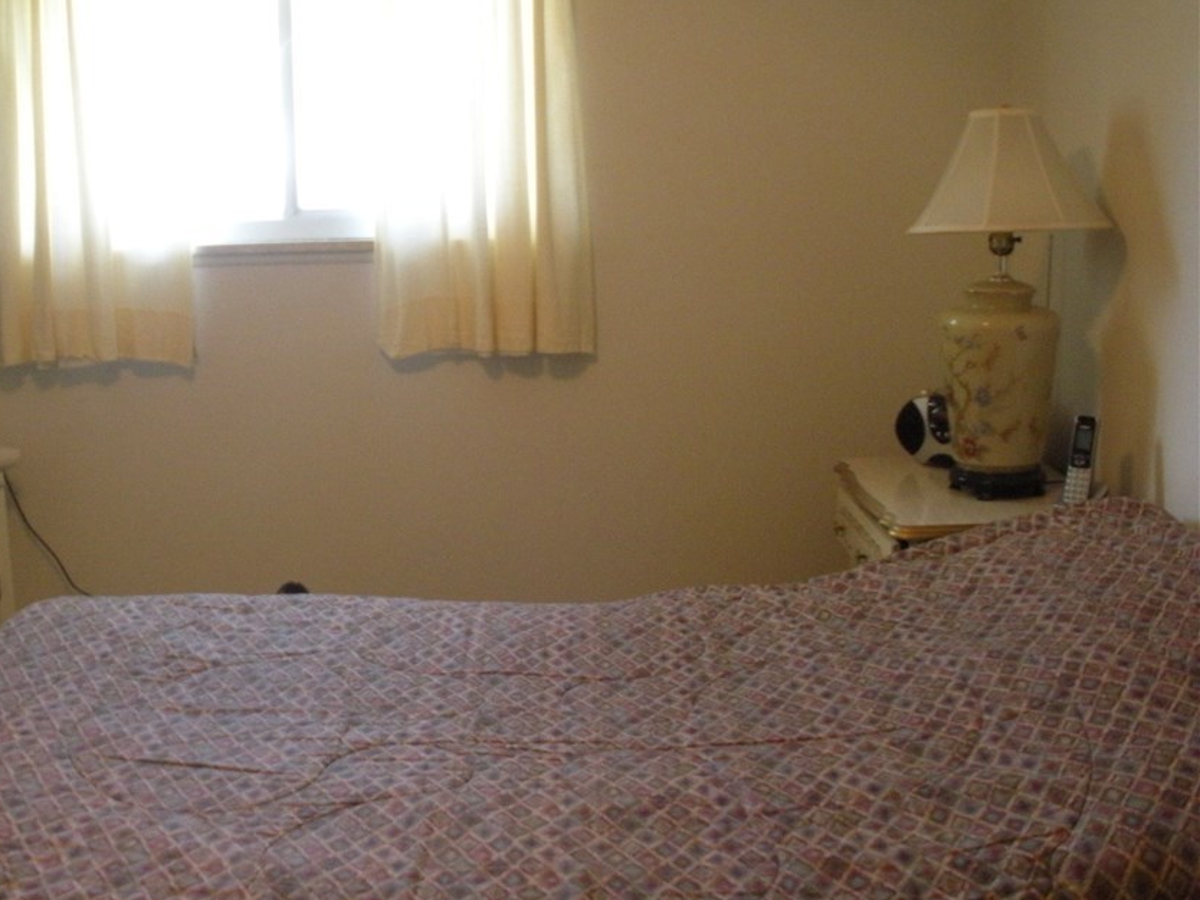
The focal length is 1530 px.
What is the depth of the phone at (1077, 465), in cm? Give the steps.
Opposite edges: (1087, 414), (1075, 504)
Actual size across the line of sight ≈ 16.6 cm
Apparent size = sqrt((1087 - 1075)^2 + (504 - 414)^2) = 91 px
Depth = focal length * actual size / apparent size = 1530 * 16.6 / 91 = 279.1 cm
